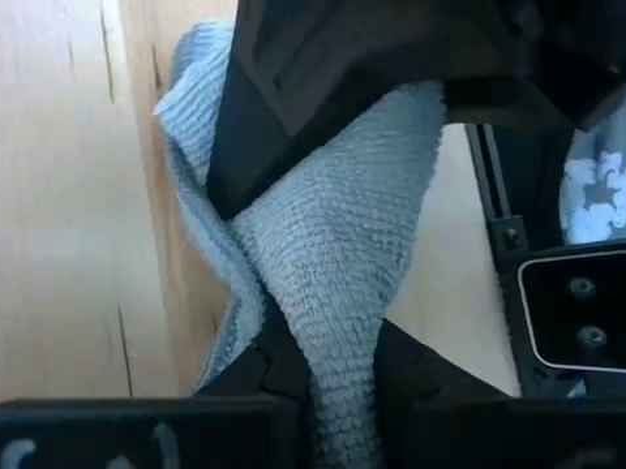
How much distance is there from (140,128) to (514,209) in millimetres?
164

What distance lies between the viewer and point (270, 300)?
9.6 cm

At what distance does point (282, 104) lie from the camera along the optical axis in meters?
0.09

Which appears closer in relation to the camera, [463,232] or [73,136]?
[73,136]

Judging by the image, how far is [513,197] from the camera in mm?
199

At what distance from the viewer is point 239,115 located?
9.4 cm

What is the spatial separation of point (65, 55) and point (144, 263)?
0.06 m

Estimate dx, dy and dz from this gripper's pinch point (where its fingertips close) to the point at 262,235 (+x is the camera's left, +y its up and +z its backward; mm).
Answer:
(15, 20, 14)

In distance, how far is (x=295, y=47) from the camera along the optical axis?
0.252ft

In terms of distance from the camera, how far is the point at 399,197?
0.09 meters

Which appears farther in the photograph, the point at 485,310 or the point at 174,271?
the point at 485,310

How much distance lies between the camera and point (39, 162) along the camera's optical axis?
95 mm

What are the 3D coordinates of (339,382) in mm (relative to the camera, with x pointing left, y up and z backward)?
(-4, -25, -71)

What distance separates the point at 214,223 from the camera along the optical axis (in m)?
0.11

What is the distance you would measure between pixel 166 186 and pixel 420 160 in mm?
65

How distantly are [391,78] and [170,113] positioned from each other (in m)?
0.06

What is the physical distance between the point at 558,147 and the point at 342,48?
183 millimetres

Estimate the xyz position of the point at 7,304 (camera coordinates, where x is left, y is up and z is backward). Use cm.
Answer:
(6.7, -1.5, -8.8)

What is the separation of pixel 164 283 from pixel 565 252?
0.15 meters

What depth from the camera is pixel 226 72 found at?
9.3 centimetres

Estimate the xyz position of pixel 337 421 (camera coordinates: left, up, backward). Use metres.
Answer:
(-0.004, -0.030, -0.069)

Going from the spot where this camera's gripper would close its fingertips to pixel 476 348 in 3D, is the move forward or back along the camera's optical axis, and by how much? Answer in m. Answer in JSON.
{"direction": "forward", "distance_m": 0.068}

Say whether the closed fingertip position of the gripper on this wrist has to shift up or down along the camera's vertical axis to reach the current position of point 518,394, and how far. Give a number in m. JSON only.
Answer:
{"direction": "down", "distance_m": 0.050}

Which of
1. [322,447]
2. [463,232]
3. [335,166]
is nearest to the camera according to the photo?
[322,447]

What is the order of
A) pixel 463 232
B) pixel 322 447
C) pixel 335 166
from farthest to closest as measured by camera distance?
pixel 463 232
pixel 335 166
pixel 322 447

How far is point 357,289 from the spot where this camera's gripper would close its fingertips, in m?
0.03

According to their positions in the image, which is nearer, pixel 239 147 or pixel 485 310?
pixel 239 147
